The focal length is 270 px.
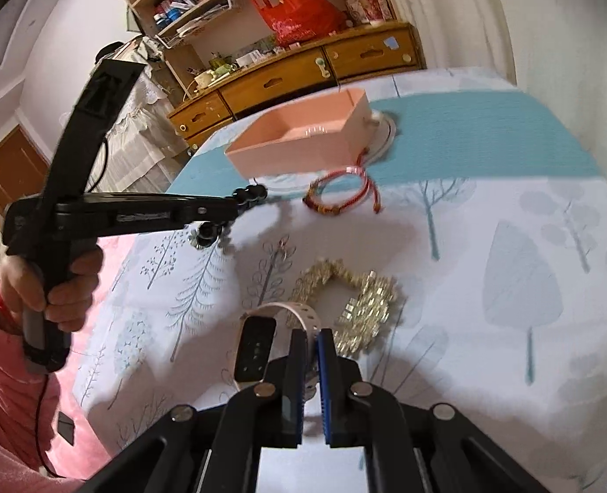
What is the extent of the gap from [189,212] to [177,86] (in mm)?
1564

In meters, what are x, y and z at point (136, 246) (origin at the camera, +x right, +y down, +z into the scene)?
(-0.283, -0.006, 0.391)

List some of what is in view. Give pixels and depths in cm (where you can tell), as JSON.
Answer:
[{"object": "spiky gold comb", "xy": [354, 303], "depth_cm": 16.0}, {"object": "tree-printed cloth", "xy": [528, 271], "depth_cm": 12.8}, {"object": "watch", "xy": [260, 345]}]

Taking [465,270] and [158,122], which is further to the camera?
[158,122]

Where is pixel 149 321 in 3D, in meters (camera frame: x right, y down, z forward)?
(-0.170, 0.079, 0.250)

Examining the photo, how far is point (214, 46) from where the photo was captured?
1.247 metres

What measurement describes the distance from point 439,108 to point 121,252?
0.914 metres

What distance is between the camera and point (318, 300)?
18.0 cm

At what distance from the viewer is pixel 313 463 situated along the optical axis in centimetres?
11.3

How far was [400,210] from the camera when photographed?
0.205 m

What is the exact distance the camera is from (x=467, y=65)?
1.578 ft

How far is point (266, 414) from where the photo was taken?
0.065 meters

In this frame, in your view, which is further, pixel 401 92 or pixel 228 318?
pixel 401 92

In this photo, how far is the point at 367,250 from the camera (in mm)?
194

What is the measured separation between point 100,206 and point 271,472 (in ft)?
0.575

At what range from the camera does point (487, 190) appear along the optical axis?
181mm

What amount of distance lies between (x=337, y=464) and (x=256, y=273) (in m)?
0.161

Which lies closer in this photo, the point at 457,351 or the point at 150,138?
the point at 457,351
